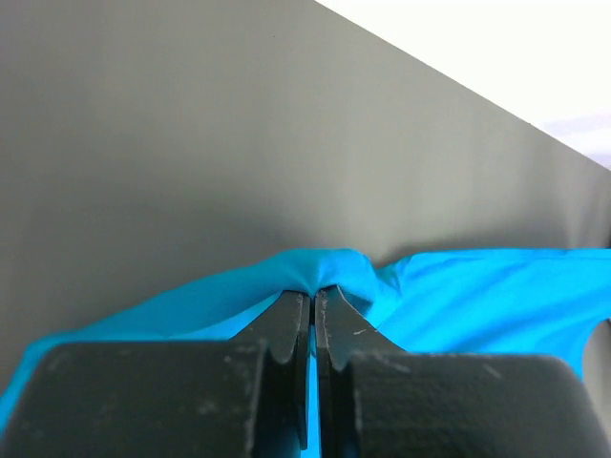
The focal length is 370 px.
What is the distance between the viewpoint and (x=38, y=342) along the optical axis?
158mm

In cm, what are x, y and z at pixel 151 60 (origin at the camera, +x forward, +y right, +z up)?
(18.8, -8.1, 8.6)

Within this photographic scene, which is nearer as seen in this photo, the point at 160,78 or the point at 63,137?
the point at 63,137

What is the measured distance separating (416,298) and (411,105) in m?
0.155

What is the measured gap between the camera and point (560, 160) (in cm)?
45.9

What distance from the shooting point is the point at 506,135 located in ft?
1.264

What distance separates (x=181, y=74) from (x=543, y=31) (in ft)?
0.845

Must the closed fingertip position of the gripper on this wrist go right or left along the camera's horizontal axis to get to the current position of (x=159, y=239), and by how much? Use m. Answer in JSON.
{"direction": "left", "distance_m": 0.078}

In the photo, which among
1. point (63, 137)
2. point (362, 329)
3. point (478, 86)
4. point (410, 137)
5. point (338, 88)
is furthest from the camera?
point (478, 86)

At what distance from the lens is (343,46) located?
0.857ft

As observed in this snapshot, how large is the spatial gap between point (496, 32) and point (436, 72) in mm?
56

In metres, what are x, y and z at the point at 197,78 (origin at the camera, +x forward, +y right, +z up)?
(0.202, -0.062, 0.082)

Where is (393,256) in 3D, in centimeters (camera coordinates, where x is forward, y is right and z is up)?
(28.6, 6.4, -2.0)

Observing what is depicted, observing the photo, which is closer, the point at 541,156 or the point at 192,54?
the point at 192,54

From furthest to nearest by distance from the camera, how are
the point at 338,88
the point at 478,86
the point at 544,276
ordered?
the point at 544,276 > the point at 478,86 > the point at 338,88

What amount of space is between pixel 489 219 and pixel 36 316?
1.181 ft

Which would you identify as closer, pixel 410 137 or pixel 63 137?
pixel 63 137

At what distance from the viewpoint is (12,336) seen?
6.10 inches

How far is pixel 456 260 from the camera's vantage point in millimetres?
320

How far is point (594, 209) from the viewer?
1.694 feet

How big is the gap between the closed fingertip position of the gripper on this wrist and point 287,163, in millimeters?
105

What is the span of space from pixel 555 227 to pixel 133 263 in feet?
1.524

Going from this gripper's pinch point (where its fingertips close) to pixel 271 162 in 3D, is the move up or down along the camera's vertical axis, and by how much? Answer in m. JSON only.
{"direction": "up", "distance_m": 0.060}

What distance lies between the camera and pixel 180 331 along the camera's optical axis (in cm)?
17.9

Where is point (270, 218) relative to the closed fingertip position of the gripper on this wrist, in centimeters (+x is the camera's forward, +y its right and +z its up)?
(7.6, -2.5, 2.6)

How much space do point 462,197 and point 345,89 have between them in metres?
0.154

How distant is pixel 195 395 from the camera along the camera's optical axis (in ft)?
0.103
